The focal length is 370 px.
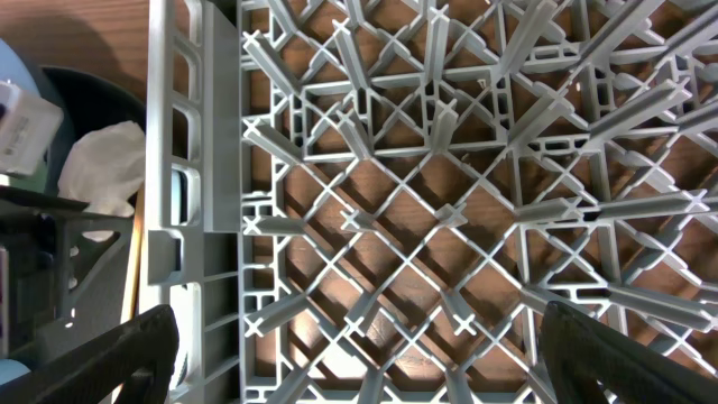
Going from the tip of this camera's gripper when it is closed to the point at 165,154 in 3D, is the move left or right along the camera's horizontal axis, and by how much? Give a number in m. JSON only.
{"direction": "left", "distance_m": 0.107}

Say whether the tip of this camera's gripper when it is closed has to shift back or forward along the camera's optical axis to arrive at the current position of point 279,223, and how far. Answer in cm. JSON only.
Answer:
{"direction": "forward", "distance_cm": 12.8}

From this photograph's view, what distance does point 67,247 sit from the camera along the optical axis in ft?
0.670

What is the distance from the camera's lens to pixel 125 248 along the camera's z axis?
0.992ft

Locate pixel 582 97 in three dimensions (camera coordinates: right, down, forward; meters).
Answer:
(0.160, -0.073, 0.255)

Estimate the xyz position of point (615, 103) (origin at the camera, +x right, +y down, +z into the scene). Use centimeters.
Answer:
(17.9, -6.7, 24.8)

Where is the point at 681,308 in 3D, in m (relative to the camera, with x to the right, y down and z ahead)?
(0.155, 0.051, 0.171)

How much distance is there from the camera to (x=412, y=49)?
278 millimetres

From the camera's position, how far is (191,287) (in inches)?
8.74

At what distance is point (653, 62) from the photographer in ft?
0.818

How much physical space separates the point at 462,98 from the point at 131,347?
0.245 metres

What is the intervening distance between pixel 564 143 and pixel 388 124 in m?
0.122

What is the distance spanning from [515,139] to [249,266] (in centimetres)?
20.9

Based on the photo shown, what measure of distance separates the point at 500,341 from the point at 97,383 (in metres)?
0.243

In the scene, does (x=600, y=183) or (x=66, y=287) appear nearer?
(x=66, y=287)

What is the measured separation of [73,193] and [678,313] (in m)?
0.383

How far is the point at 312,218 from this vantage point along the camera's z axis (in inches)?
11.16

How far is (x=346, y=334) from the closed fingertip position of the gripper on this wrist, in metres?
0.170

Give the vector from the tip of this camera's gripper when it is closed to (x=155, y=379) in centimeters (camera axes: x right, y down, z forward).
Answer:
(-4.6, 0.7, -1.1)

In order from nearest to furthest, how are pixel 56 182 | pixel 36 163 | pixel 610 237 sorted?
pixel 36 163 → pixel 610 237 → pixel 56 182

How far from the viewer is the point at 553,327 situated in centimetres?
8.4

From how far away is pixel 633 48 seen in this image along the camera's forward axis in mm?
250

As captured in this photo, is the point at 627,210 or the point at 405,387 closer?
the point at 627,210

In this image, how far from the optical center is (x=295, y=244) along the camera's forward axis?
284 millimetres

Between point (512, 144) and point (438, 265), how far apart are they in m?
0.099

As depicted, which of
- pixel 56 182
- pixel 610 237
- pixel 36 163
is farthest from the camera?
pixel 56 182
